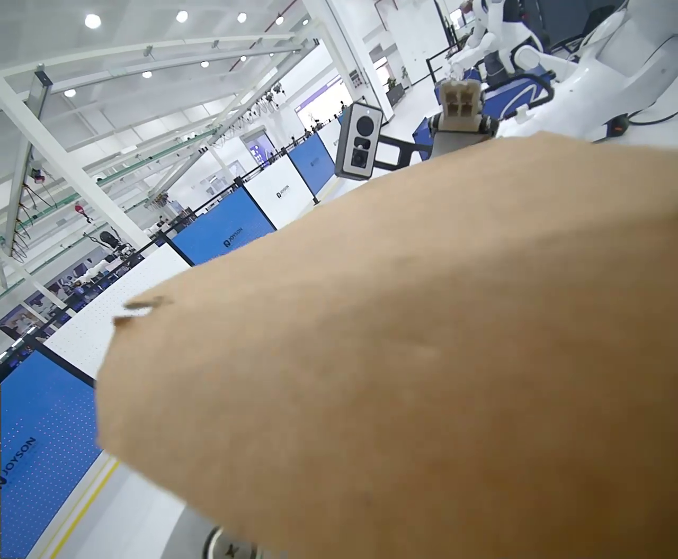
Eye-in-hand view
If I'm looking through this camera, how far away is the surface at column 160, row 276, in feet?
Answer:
The surface at column 160, row 276 has a depth from the camera of 8.4 ft.
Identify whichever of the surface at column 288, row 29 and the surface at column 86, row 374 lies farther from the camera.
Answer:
When the surface at column 288, row 29 and the surface at column 86, row 374 are compared by camera distance, the farther is the surface at column 288, row 29.
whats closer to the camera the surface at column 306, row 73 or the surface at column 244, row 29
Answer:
When the surface at column 306, row 73 and the surface at column 244, row 29 are compared by distance to the camera, the closer is the surface at column 244, row 29.
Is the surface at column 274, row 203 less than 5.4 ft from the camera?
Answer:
No
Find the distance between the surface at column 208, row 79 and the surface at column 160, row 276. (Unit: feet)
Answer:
In the real scene, the surface at column 208, row 79 and the surface at column 160, row 276 are separated by 19.6 ft, point to point.
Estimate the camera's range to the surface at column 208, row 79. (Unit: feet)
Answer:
From the lens, the surface at column 208, row 79 is about 19.1 ft away.
